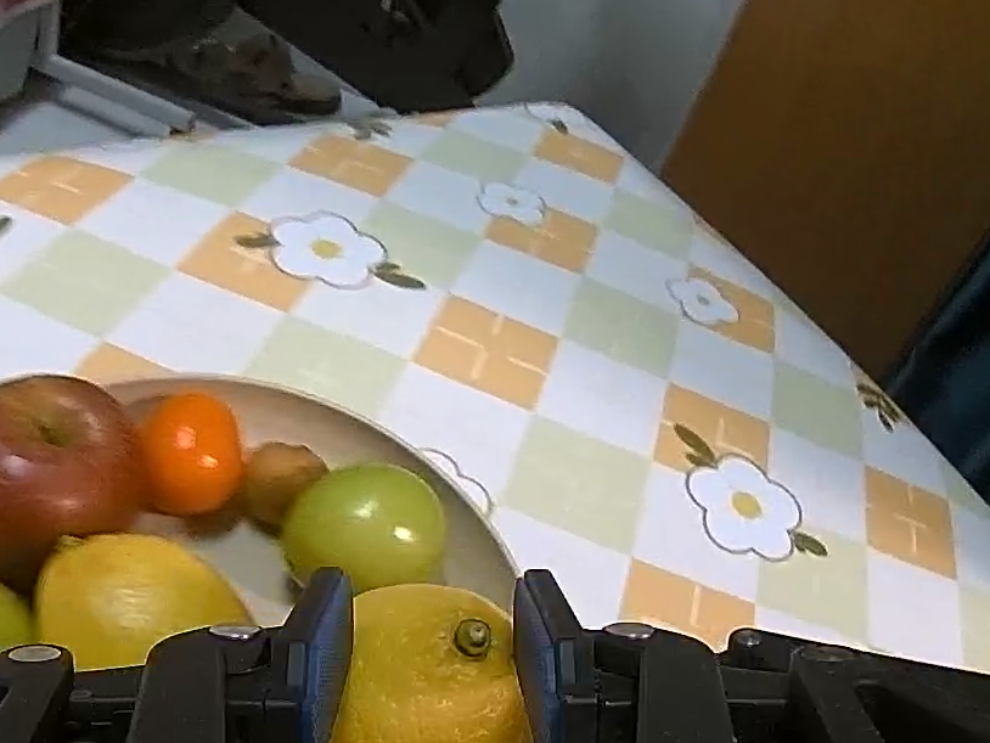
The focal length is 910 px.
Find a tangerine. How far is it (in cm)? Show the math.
Pixel: (192, 452)
Opposite edges: (180, 391), (203, 518)
Size in pixels = √((203 − 180)² + (518 − 391)²) = 129 px
Physical size ≈ 4.0 cm
Distance = focal length × physical size ÷ size in pixels = 910 × 4.0 ÷ 129 = 28.2 cm
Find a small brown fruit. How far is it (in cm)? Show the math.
Pixel: (285, 478)
Opposite edges: (244, 516), (302, 444)
Size in pixels = √((302 − 244)² + (516 − 444)²) = 92 px
Physical size ≈ 3.0 cm
Distance = focal length × physical size ÷ size in pixels = 910 × 3.0 ÷ 92 = 29.7 cm
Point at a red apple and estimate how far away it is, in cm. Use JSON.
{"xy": [38, 478], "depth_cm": 21.8}
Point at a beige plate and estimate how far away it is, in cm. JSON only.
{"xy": [358, 435], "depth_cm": 30.6}
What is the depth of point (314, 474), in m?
0.28
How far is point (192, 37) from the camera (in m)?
1.26
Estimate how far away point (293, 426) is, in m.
0.30
